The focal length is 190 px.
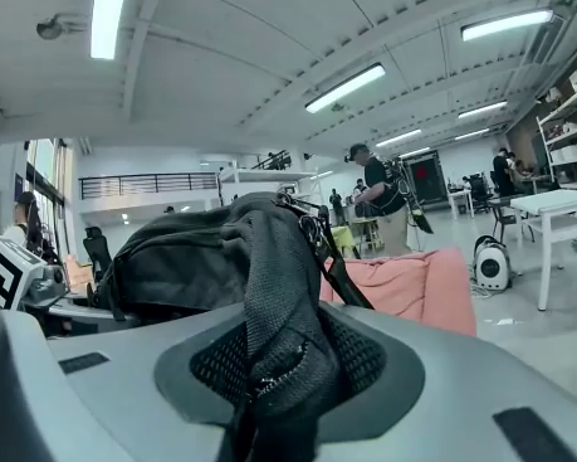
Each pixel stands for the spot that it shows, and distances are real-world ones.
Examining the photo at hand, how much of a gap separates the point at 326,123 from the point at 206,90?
2.66 metres

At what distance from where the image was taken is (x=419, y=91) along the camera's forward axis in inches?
101.23

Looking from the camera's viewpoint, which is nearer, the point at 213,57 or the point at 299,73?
the point at 213,57

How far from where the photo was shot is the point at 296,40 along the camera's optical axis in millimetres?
1479

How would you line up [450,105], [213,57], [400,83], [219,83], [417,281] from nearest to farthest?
[417,281] → [213,57] → [219,83] → [400,83] → [450,105]

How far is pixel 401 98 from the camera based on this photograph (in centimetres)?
284.4

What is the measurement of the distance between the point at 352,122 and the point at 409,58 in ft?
6.75

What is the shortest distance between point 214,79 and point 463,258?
9.356 ft

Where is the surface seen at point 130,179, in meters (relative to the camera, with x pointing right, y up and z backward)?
(-6.637, 1.986, -6.428)

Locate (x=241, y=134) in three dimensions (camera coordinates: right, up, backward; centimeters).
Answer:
(-89.4, 181.6, -325.6)

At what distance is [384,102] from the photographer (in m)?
3.02

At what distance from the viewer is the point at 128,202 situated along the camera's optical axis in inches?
255.09

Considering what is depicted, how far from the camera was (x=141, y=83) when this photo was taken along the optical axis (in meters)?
1.52

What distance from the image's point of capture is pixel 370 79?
181.0 cm

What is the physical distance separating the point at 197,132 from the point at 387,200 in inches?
119.61

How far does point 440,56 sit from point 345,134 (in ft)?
9.59

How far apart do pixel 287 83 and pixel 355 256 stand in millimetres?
2806

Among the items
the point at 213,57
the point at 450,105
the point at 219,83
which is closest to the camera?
the point at 213,57

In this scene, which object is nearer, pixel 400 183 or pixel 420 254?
pixel 420 254

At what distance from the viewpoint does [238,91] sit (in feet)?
7.23

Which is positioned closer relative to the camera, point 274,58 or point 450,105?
point 274,58

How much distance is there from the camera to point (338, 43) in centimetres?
155.0

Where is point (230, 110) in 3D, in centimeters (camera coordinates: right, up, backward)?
(-95.0, 192.3, -263.0)
